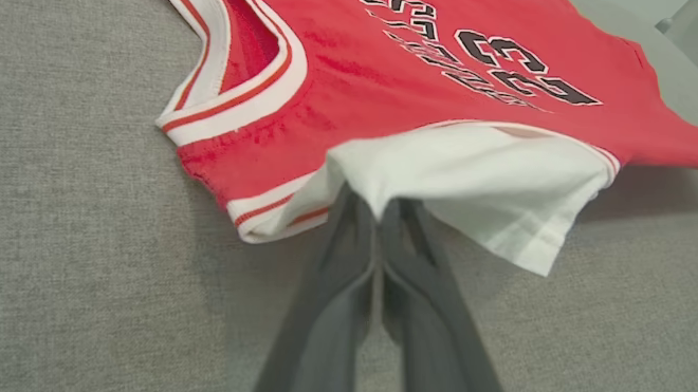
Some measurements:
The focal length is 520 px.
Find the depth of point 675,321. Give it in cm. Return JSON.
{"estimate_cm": 31.7}
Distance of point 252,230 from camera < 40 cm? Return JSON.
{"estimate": true}
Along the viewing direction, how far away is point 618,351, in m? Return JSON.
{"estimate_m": 0.284}
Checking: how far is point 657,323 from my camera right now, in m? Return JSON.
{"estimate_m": 0.309}
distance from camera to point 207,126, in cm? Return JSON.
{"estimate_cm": 23.0}
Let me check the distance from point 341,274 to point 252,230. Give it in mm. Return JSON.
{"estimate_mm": 125}
